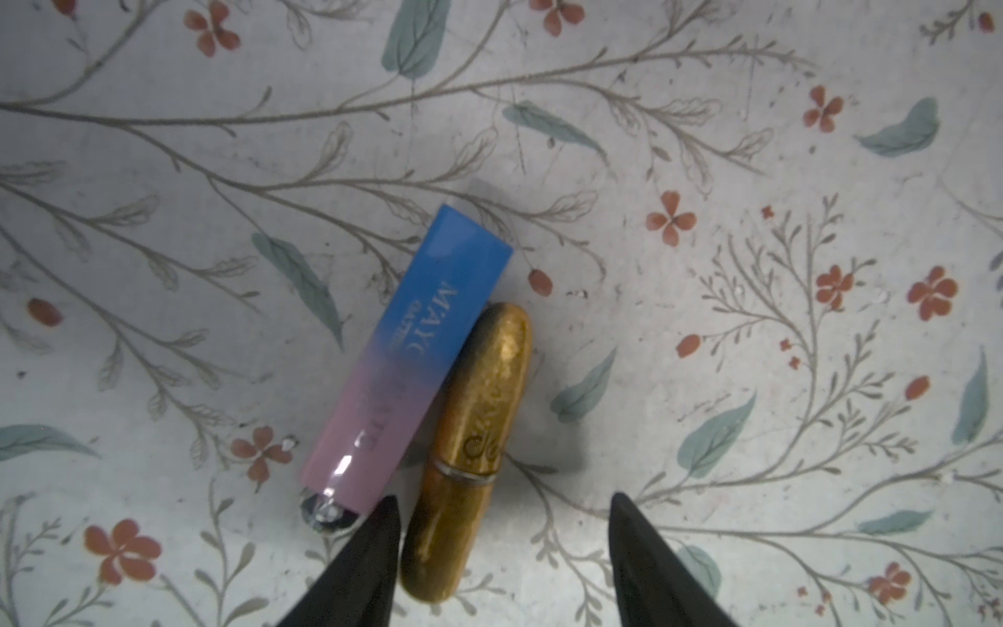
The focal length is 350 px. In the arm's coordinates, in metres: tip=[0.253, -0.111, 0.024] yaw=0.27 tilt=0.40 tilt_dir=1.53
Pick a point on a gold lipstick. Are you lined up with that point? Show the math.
Gold lipstick: pixel (469, 456)
Where the gripper would land: (496, 488)
Offset right in the picture ≈ -0.008 m
Offset up in the picture ≈ 0.019 m
Picture right, in the arm's axes = (cos(yaw), sin(yaw)) = (cos(0.27), sin(0.27)) = (0.964, 0.267)
Picture up, in the arm's axes = (-sin(yaw), cos(yaw)) = (-0.267, 0.964)
Move = offset right · picture right + offset up · picture up = -0.008 · (0.964, 0.267) + 0.019 · (-0.267, 0.964) = (-0.013, 0.016) m
New position = tip + move = (0.253, -0.111) + (-0.013, 0.016) = (0.240, -0.095) m
Length of the move = √((-0.013)² + 0.016²) = 0.021 m
Lined up (within 0.02 m)? 0.021 ≥ 0.02, so no
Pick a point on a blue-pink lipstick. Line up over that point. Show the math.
Blue-pink lipstick: pixel (412, 348)
Where the gripper would land: (496, 488)
Offset right in the picture ≈ -0.021 m
Offset up in the picture ≈ 0.044 m
Picture right, in the arm's axes = (cos(yaw), sin(yaw)) = (cos(0.27), sin(0.27)) = (0.964, 0.267)
Picture up, in the arm's axes = (-sin(yaw), cos(yaw)) = (-0.267, 0.964)
Move = offset right · picture right + offset up · picture up = -0.021 · (0.964, 0.267) + 0.044 · (-0.267, 0.964) = (-0.032, 0.037) m
New position = tip + move = (0.253, -0.111) + (-0.032, 0.037) = (0.221, -0.074) m
Length of the move = √((-0.032)² + 0.037²) = 0.049 m
Lined up to begin with (within 0.02 m)? 0.049 ≥ 0.02, so no
